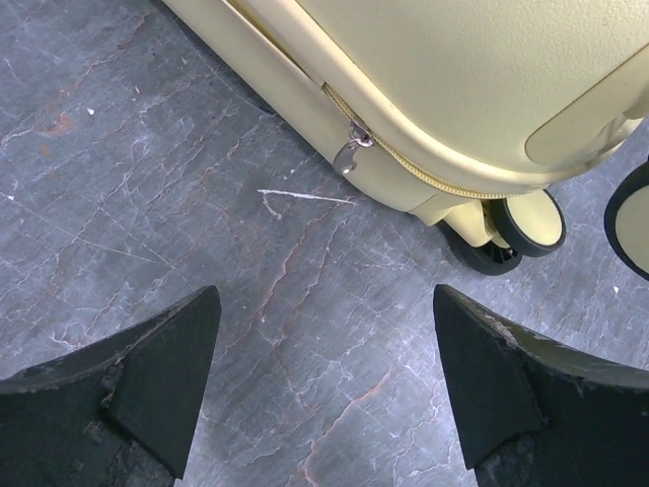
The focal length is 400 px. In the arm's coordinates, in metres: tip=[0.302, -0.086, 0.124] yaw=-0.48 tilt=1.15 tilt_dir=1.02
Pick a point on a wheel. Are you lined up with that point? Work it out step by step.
Wheel: at (527, 226)
Going straight down, the gripper lands at: (299, 317)
Error right in the picture ≈ 0.134 m
Error up in the picture ≈ 0.050 m
Picture right, in the arm's axes = (cos(yaw), sin(yaw)) = (cos(-0.48), sin(-0.48)) = (0.887, -0.462)
Picture up, in the arm's axes = (-sin(yaw), cos(yaw)) = (0.462, 0.887)
Move = error right × picture right + error up × picture up = 0.134 × (0.887, -0.462) + 0.050 × (0.462, 0.887) = (0.142, -0.018) m
New position = tip + move = (0.302, -0.086) + (0.142, -0.018) = (0.444, -0.104) m
Length of the move = √(0.142² + (-0.018)²) = 0.143 m
Lined up (within 0.02 m)? 0.143 ≥ 0.02, so no
